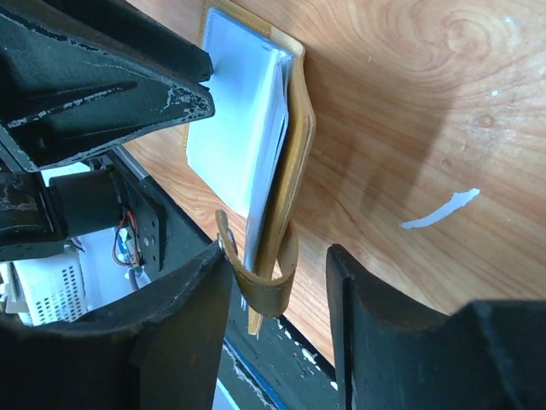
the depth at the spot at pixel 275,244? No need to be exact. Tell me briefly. Somewhere near 15 centimeters.
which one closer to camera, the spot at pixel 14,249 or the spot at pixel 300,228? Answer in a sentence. Pretty sure it's the spot at pixel 300,228.
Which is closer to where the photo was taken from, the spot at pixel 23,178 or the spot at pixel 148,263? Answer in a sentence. I'd say the spot at pixel 23,178.
